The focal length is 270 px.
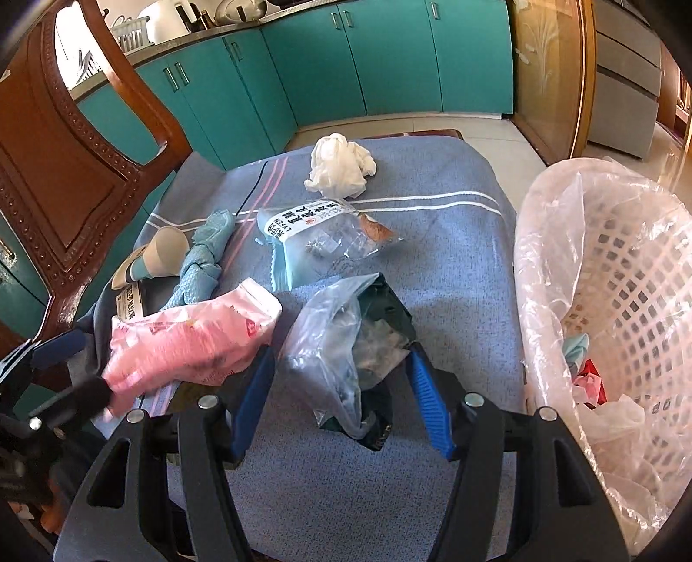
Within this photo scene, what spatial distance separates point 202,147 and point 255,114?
402 mm

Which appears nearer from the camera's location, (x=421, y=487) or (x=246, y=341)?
(x=421, y=487)

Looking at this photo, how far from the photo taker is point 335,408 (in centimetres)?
9.5

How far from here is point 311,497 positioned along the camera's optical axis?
0.337ft

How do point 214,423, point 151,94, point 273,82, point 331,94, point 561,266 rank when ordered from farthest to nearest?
point 331,94 → point 273,82 → point 151,94 → point 561,266 → point 214,423

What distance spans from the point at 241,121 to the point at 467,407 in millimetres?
1191

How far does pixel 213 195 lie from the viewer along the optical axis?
0.33 m

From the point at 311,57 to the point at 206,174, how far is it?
47.12 inches

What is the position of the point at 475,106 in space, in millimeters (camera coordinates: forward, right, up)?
(1096, 707, 945)

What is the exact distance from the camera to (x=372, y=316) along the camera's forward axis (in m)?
0.11

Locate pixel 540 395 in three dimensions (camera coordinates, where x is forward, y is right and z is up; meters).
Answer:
(0.070, 0.070, -0.041)

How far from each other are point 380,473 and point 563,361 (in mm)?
96

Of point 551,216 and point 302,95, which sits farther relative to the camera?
point 302,95

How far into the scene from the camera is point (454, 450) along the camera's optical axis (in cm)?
6.0

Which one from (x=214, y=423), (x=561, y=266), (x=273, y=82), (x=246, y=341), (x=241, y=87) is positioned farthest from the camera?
(x=273, y=82)

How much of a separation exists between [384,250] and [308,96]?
1.45 m

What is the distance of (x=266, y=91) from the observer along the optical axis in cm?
102.7

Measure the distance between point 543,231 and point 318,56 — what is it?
1.46m

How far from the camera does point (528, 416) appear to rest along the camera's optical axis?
0.07 m

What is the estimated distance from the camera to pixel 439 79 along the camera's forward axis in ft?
3.35

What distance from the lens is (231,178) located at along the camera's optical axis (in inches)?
13.12

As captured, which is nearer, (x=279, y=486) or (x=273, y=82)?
(x=279, y=486)

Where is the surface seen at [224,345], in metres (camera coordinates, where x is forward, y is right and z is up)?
(0.128, -0.064, -0.034)
